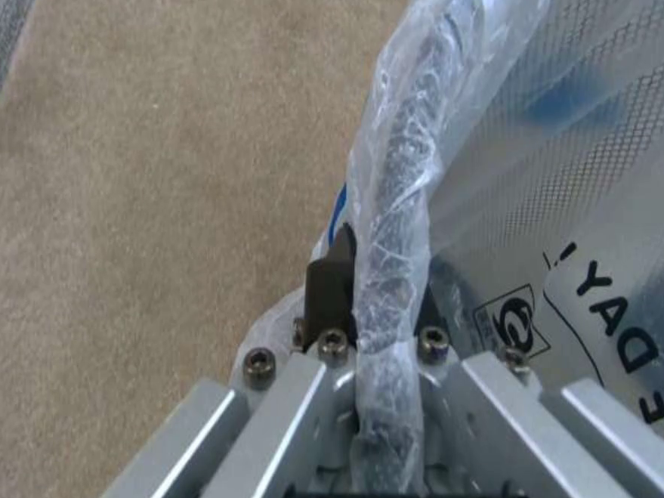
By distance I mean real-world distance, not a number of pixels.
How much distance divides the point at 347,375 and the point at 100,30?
1.464ft

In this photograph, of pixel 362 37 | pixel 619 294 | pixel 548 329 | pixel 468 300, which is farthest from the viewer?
pixel 362 37

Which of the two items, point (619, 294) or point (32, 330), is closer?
point (619, 294)

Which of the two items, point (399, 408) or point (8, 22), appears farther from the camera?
point (8, 22)

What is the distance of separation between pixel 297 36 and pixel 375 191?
385 mm

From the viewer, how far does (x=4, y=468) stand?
0.29 meters

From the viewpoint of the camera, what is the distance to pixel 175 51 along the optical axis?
16.03 inches

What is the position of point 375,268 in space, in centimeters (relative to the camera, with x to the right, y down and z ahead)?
(1.2, 0.4, 10.3)

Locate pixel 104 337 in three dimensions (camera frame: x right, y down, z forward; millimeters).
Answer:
(-206, 60, 325)

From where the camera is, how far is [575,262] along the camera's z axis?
0.23 meters

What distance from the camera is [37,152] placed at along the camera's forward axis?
35.3cm

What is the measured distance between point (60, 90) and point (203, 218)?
7.22 inches

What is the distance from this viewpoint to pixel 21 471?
28.9cm

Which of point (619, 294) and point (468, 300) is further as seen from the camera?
point (468, 300)

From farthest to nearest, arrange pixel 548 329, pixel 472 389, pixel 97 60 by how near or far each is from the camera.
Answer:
pixel 97 60
pixel 548 329
pixel 472 389

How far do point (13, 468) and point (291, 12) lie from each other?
1.445ft

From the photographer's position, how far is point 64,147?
0.36m

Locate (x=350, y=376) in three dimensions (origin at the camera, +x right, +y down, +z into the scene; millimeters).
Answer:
(5, 26, 97)

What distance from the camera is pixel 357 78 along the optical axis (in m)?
0.44

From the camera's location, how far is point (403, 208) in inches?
4.05

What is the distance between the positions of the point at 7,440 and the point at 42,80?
265 mm

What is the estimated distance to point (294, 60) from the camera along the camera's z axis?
1.418ft

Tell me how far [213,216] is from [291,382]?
0.31m
